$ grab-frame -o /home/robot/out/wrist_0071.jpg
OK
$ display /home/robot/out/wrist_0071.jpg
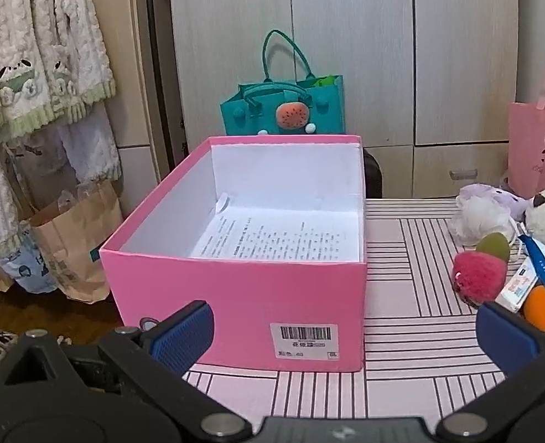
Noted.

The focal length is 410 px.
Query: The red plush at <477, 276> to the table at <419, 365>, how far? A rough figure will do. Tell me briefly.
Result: Approximately 11 centimeters.
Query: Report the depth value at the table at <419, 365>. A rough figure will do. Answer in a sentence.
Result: It's 31 centimeters away.
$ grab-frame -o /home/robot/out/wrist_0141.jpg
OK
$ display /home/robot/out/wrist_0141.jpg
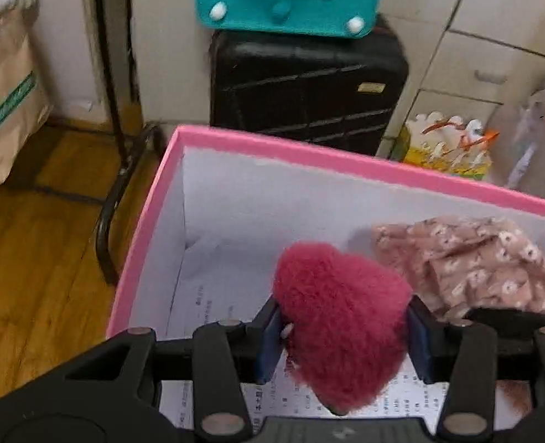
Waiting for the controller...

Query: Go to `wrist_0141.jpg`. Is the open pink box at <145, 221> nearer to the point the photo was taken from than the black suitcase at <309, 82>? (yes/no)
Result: yes
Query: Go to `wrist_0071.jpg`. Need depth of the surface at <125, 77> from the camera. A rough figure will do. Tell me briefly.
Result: About 128 centimeters from the camera.
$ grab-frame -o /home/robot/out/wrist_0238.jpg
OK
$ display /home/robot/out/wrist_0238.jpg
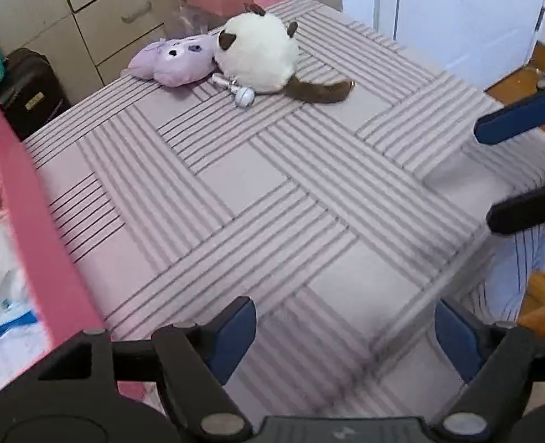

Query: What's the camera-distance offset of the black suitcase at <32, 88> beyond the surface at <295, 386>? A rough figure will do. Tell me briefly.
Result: by 52 centimeters
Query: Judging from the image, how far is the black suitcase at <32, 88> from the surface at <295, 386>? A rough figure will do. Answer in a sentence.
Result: It's about 84 centimeters.
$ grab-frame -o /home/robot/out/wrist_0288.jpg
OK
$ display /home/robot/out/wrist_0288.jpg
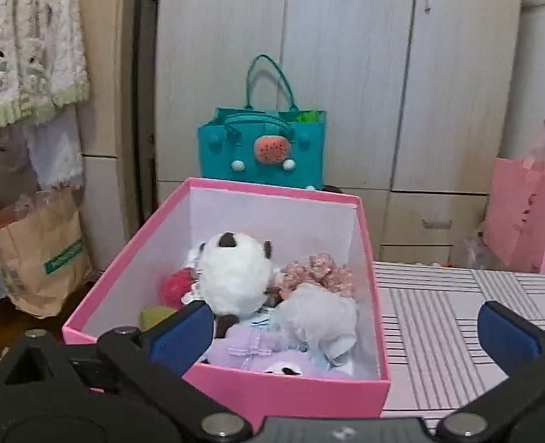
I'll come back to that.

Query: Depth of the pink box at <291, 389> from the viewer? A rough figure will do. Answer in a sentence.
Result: It's 22 centimeters away.
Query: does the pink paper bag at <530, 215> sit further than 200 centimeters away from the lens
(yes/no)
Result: no
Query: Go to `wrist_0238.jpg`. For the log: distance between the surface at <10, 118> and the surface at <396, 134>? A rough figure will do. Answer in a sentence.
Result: My estimate is 81 centimeters.
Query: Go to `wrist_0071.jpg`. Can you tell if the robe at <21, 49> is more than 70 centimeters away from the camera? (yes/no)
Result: yes
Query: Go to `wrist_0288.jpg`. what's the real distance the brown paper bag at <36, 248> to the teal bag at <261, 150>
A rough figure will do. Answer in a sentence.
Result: It's about 72 centimeters.
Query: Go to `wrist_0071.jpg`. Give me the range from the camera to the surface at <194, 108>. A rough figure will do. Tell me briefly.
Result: About 120 centimeters from the camera.
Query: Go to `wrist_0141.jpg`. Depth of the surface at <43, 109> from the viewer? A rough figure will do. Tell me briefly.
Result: Approximately 94 centimeters.
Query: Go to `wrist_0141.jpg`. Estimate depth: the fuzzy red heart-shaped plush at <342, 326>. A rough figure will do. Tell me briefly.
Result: Roughly 13 centimeters.
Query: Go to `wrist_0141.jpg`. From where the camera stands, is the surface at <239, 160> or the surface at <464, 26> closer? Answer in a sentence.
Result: The surface at <239, 160> is closer to the camera.
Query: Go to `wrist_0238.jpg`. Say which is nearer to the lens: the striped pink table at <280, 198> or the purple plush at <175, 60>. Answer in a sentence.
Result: The striped pink table is closest.
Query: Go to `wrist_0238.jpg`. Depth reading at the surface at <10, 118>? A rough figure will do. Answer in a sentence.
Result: It's about 75 centimeters away.
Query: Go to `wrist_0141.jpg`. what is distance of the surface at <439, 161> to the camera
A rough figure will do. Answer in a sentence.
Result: The camera is 99 centimeters from the surface at <439, 161>.
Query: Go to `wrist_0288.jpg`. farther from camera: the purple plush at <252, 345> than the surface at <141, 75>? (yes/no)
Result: no
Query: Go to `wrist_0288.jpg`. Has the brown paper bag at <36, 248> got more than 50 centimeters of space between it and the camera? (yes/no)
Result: yes
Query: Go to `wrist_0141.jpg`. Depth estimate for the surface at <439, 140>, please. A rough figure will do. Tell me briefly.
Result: Roughly 100 centimeters.
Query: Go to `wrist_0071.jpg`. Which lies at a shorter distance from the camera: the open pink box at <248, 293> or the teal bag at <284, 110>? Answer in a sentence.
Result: The closer one is the open pink box.
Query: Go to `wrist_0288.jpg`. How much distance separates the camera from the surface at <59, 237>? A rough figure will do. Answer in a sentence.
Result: The surface at <59, 237> sits about 115 centimeters away.
